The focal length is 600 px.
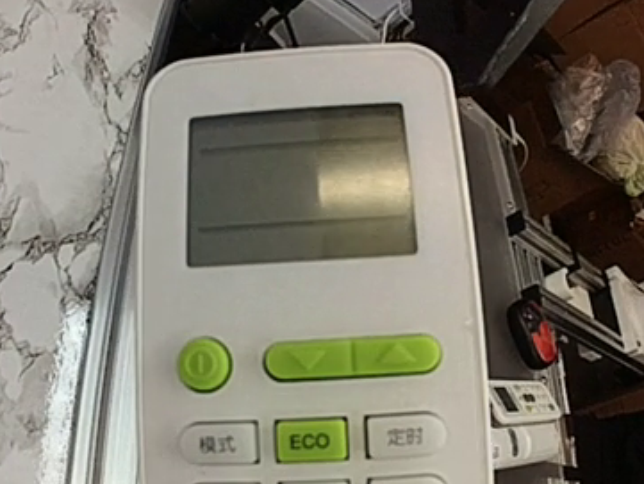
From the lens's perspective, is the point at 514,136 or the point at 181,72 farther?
the point at 514,136

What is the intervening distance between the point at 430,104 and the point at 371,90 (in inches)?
0.40

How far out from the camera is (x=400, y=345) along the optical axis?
8.7 cm

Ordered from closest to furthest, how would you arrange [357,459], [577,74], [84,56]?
[357,459]
[84,56]
[577,74]

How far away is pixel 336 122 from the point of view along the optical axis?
0.322 ft

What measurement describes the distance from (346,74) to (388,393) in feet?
0.17

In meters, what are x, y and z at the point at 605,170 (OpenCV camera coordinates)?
(1.013, -0.264, 1.989)

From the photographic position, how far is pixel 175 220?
94mm

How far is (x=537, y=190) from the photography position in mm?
2176

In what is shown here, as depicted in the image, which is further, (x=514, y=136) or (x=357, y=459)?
(x=514, y=136)

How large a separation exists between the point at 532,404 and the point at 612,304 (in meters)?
0.41

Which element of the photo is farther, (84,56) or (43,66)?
(84,56)

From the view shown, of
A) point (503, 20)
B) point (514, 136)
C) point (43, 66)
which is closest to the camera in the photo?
point (503, 20)

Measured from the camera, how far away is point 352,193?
94 millimetres

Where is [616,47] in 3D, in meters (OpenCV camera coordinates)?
(1.178, -0.793, 2.147)

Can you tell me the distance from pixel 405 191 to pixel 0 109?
34.2cm

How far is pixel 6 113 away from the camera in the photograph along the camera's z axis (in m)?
0.35

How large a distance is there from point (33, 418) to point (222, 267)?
249 millimetres

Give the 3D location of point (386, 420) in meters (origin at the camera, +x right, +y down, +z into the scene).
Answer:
(0.009, 0.026, 0.084)

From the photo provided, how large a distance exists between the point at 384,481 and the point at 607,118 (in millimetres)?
2056

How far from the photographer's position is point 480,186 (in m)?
0.76

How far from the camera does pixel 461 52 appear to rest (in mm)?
123

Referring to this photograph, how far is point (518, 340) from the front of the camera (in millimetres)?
642
